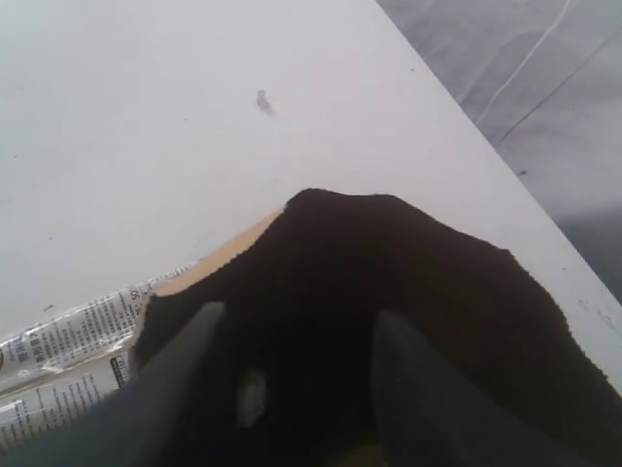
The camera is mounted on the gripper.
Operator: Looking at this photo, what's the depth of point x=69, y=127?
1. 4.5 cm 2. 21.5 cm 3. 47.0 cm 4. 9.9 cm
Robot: 3
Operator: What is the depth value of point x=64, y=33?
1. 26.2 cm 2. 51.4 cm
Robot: 2
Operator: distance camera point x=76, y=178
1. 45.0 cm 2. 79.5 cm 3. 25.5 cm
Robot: 1
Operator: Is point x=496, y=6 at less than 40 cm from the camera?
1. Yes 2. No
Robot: 2
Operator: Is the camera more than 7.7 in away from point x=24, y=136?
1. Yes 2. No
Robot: 1
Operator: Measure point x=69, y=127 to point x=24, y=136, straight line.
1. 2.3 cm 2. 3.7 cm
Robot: 2
